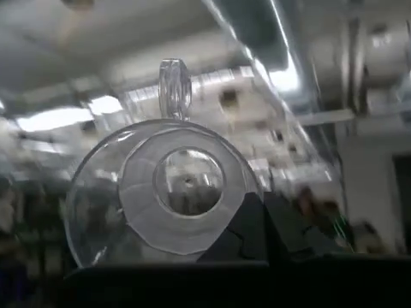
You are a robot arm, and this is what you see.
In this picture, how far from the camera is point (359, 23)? Point (359, 23) sits about 2.18 metres away.
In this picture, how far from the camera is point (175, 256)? Point (175, 256) sits about 0.15 metres away.
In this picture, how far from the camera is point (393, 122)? Point (393, 122) sits about 3.36 metres away.
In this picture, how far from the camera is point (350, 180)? Point (350, 180) sits about 3.47 metres away.
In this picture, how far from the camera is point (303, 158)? Point (303, 158) sits about 3.62 metres away.
